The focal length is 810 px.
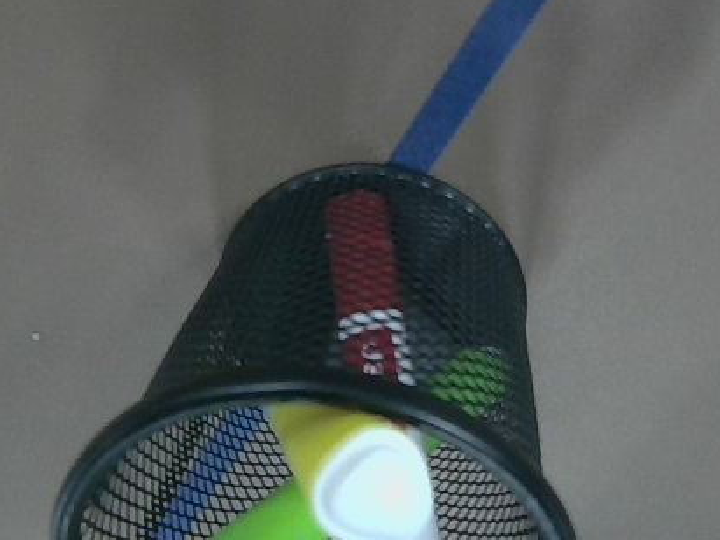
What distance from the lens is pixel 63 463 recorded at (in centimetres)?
25.8

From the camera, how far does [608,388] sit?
0.729 ft

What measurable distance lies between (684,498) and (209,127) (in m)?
0.173

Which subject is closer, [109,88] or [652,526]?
[109,88]

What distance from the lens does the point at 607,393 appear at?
8.78 inches

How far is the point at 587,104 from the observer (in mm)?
187

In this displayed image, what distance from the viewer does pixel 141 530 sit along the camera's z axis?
16.1 cm

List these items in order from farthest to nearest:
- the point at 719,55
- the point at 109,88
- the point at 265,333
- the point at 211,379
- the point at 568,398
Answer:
the point at 568,398 → the point at 109,88 → the point at 719,55 → the point at 265,333 → the point at 211,379

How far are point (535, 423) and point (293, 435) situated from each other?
0.060 metres

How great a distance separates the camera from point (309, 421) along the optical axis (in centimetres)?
11.5

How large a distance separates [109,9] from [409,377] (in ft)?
0.378

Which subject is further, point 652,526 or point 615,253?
point 652,526

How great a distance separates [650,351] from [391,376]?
0.368 ft

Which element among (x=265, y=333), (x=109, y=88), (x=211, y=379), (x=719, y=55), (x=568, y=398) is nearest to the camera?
(x=211, y=379)

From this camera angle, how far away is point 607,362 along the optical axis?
0.716 ft

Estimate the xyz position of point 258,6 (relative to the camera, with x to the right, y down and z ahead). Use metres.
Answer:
(-0.022, -0.058, 0.186)

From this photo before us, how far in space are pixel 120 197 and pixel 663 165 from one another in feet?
0.440

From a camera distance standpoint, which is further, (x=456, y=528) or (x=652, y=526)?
(x=652, y=526)

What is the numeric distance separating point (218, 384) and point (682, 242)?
0.132 meters

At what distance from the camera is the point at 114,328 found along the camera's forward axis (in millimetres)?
231

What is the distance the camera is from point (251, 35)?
189mm

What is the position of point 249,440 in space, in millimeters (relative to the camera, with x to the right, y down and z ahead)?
(-29, 45, 213)

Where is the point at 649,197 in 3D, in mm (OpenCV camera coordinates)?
(70, -18, 195)
